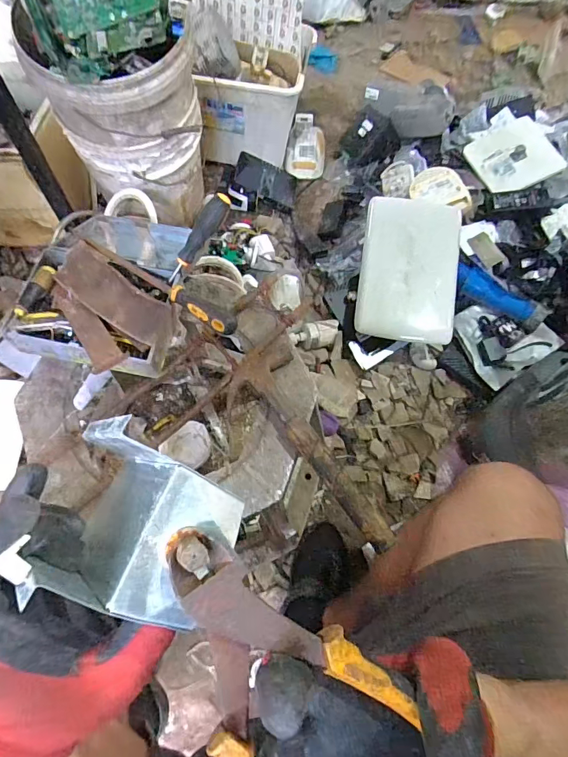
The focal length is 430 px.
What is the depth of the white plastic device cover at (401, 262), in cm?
99.0
